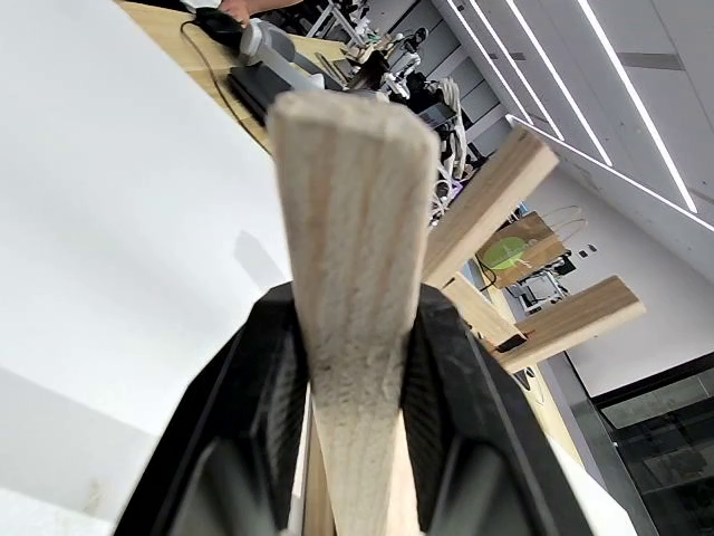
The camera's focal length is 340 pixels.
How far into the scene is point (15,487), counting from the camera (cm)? 12.5 centimeters
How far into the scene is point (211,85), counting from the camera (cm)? 48.8 centimeters
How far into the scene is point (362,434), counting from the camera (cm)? 9.0 centimeters
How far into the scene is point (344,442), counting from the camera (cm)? 9.2 centimeters
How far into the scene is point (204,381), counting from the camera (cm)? 6.0 centimeters
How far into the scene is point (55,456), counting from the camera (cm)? 14.2 centimeters
